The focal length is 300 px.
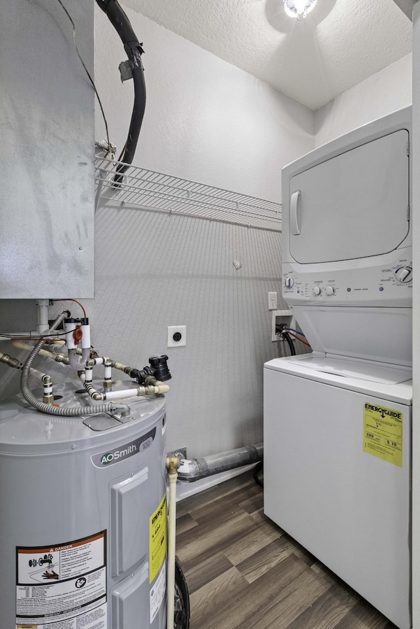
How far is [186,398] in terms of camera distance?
1637mm

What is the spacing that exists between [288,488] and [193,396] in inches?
25.4

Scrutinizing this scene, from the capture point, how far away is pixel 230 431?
182cm

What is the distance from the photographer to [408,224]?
1.00 m

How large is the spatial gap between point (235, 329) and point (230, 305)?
0.51ft

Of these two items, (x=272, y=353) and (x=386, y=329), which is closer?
(x=386, y=329)

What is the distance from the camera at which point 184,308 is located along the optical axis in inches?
63.7

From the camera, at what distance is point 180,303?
1604 mm

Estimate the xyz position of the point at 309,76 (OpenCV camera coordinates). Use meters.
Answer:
(0.63, -1.51, 1.88)

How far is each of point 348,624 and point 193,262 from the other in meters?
1.58

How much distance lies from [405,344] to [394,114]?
813 mm

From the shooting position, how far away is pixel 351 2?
139cm

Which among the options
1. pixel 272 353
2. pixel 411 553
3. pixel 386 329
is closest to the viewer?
pixel 411 553

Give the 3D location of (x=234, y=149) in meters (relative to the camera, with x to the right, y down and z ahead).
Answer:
(0.15, -1.01, 1.80)

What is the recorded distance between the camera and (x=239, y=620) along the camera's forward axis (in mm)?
1010

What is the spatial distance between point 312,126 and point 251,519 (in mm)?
2599

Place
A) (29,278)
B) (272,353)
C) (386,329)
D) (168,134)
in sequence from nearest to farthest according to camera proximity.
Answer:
(29,278) < (386,329) < (168,134) < (272,353)

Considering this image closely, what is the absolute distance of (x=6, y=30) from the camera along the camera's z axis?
0.73 meters

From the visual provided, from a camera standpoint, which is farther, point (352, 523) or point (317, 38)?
point (317, 38)

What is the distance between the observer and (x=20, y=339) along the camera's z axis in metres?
1.00

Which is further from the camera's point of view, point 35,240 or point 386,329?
point 386,329

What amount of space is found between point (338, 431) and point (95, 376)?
1.02m

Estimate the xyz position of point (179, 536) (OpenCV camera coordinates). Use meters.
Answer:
(-0.14, 1.02, 1.36)
